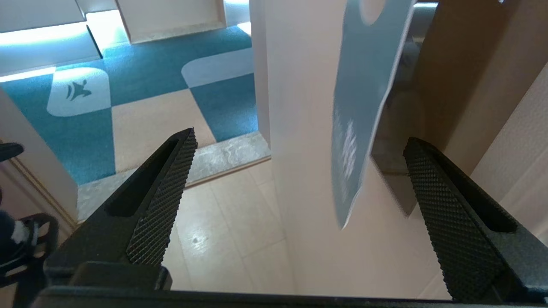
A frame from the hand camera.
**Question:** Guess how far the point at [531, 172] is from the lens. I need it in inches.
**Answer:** The point at [531, 172] sits about 4.2 inches away.

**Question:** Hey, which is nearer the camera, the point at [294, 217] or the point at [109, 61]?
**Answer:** The point at [294, 217] is closer to the camera.

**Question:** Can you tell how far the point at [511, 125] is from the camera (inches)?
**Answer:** About 4.3 inches.

